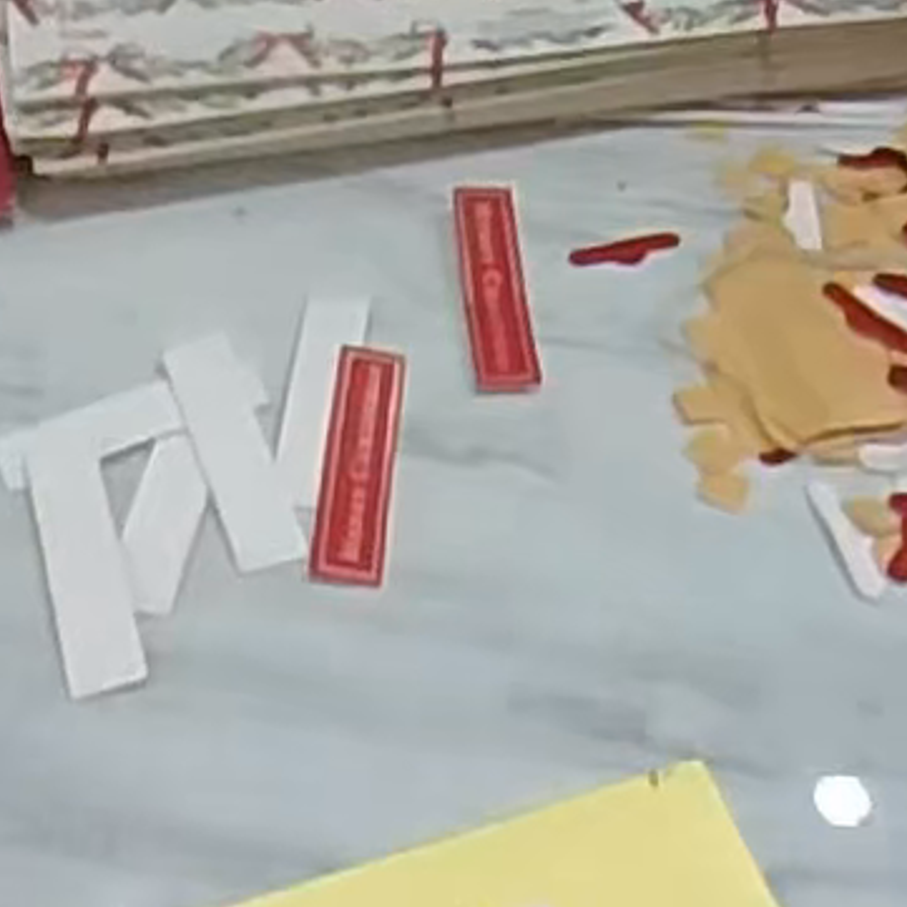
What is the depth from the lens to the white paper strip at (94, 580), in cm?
33.5
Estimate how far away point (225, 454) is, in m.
0.354
